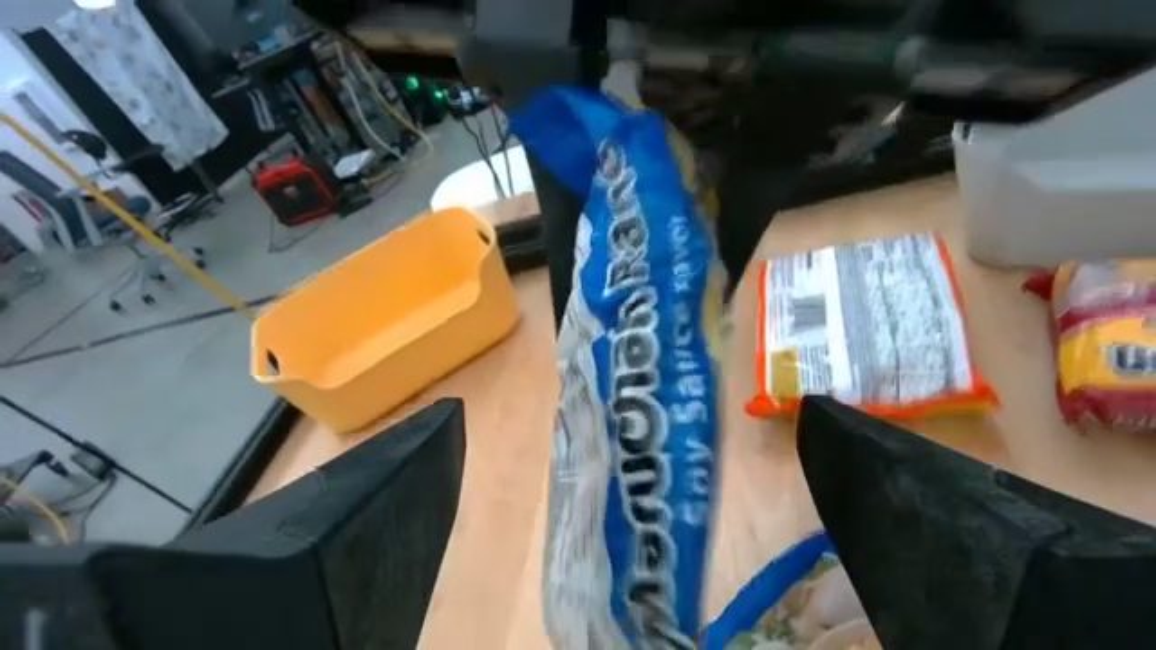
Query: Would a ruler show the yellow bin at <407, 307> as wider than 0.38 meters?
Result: no
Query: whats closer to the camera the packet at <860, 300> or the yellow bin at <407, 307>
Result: the packet
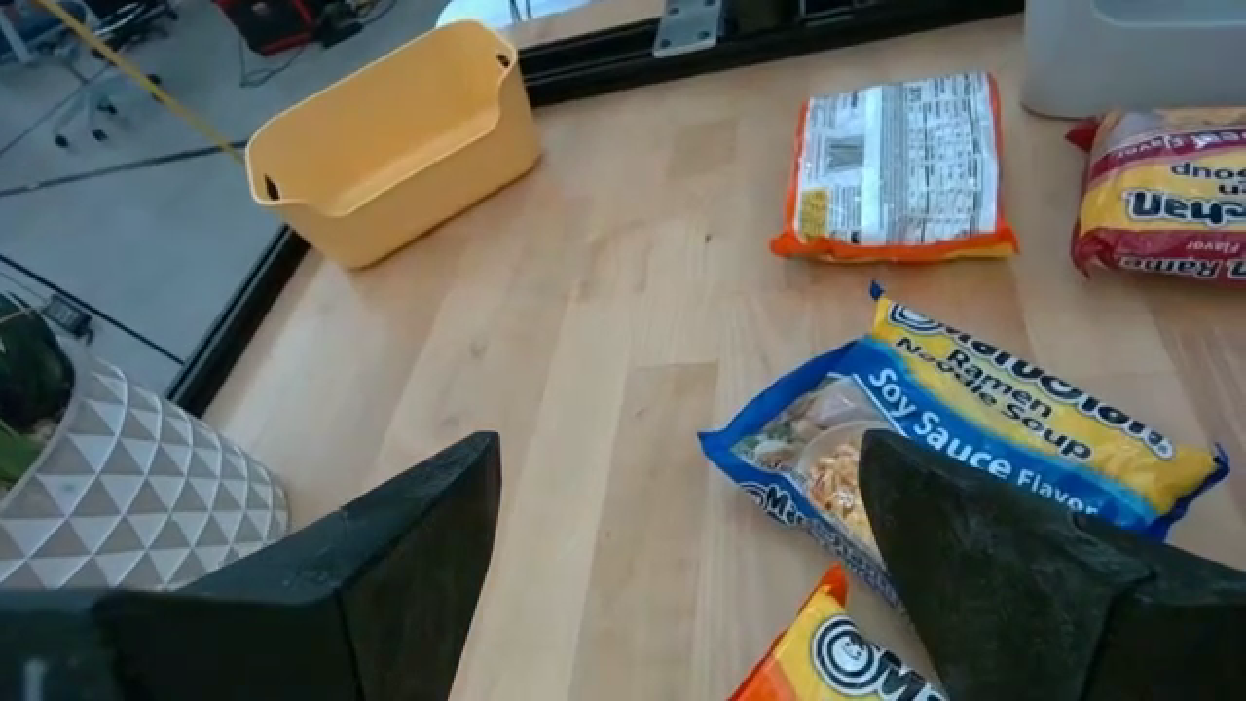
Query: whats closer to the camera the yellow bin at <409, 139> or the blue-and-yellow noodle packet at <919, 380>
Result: the blue-and-yellow noodle packet
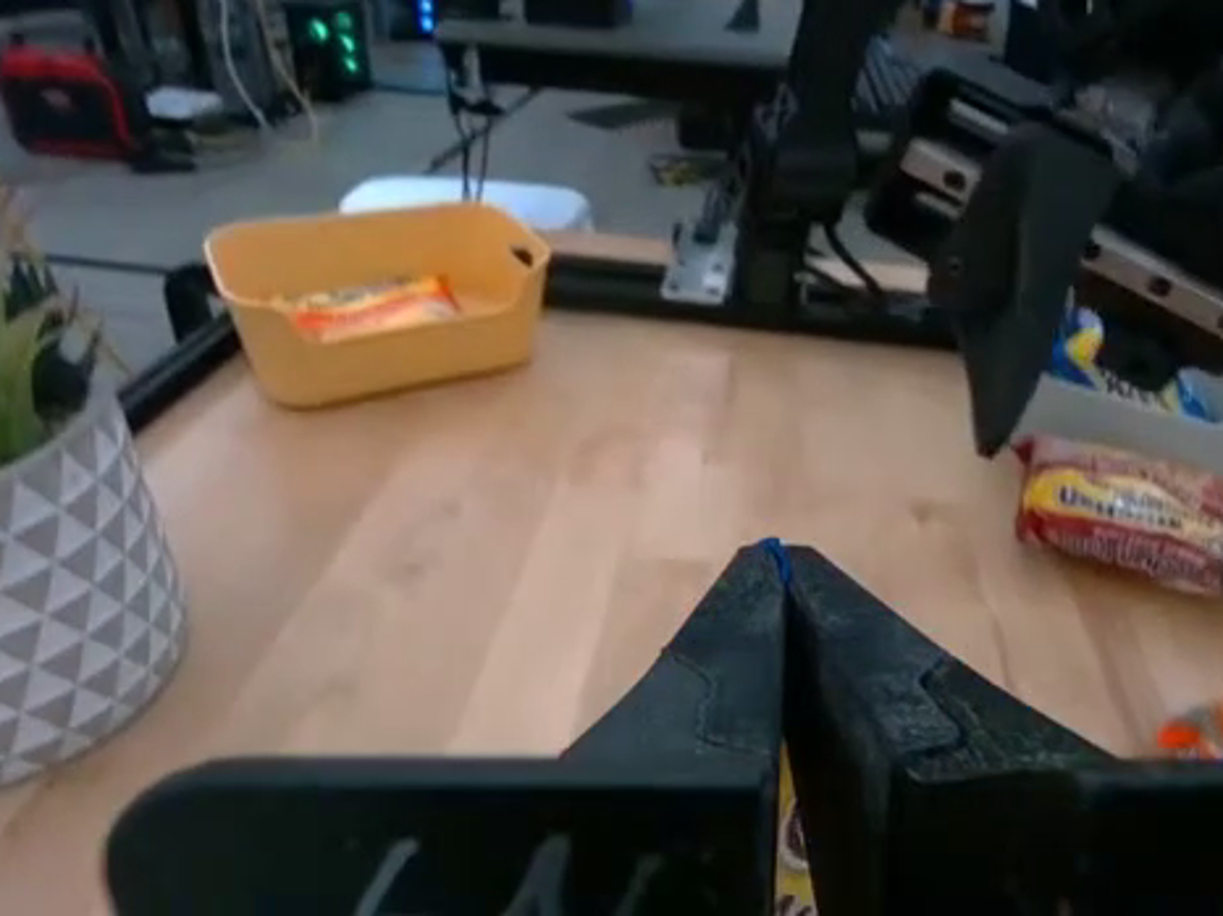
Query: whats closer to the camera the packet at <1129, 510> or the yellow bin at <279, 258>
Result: the packet
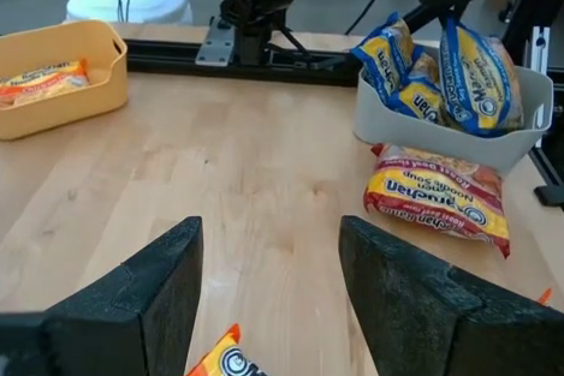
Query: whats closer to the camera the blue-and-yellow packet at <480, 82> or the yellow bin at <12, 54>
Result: the blue-and-yellow packet
